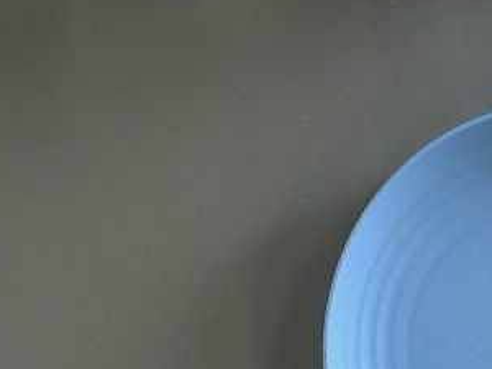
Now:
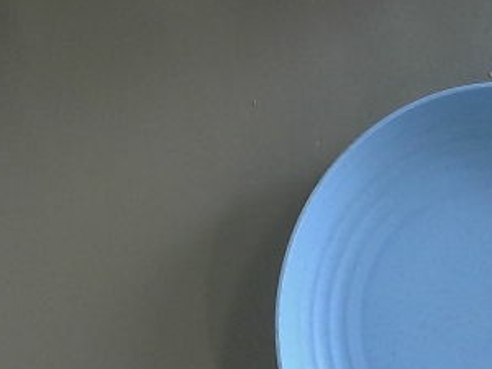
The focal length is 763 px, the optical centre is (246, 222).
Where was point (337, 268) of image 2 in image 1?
[385, 288]
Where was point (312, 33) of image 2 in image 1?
[363, 49]
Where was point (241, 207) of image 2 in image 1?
[289, 224]
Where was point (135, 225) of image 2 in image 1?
[182, 241]
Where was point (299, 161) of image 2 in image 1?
[348, 179]
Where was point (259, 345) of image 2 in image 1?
[305, 364]
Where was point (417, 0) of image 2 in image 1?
[471, 16]
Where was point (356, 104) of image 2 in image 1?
[407, 121]
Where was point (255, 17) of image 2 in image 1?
[305, 32]
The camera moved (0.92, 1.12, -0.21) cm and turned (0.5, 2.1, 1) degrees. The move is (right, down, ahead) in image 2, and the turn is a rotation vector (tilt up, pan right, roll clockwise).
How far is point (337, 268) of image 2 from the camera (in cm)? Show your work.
In image 1: (385, 288)
Lens distortion: small
Without the rotation = (385, 288) rotated by (-0.5, -2.1, -1) degrees = (358, 292)
Parallax in y = 292 - 268 = 24 px
Pixels from centre = 292 - 222 = 70 px
Depth = (focal length * move down - pixels from centre * move ahead) / parallax = (763 * 1.12 - 70 * (-0.21)) / 24 = (854.56 - (-14.7)) / 24 = 869.26 / 24 = 36.2 cm
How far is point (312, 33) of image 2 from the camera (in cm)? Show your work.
In image 1: (363, 49)
Lens distortion: small
Without the rotation = (363, 49) rotated by (-0.5, -2.1, -1) degrees = (331, 55)
Parallax in y = 55 - 33 = 22 px
Pixels from centre = 55 - 222 = -167 px
Depth = (focal length * move down - pixels from centre * move ahead) / parallax = (763 * 1.12 - (-167) * (-0.21)) / 22 = (854.56 - 35.07) / 22 = 819.49 / 22 = 37.2 cm
